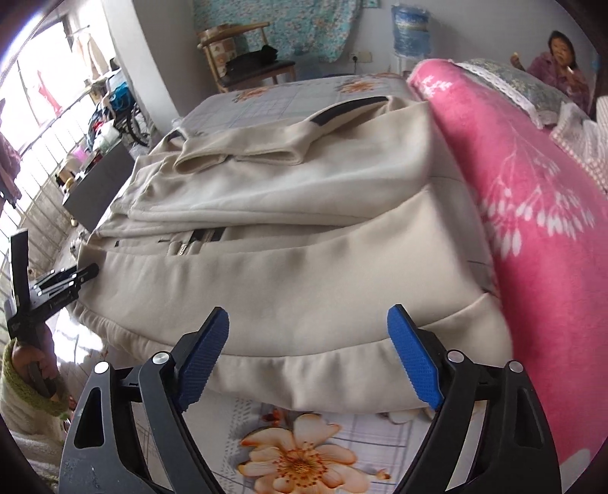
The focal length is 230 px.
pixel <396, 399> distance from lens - 10cm.
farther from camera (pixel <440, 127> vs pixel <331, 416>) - Pixel <440, 127>.
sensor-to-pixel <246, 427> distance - 13cm.
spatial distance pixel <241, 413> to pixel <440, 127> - 44cm.
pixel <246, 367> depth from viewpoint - 14cm.
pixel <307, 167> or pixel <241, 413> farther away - Pixel <307, 167>.
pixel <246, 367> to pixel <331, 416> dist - 6cm.
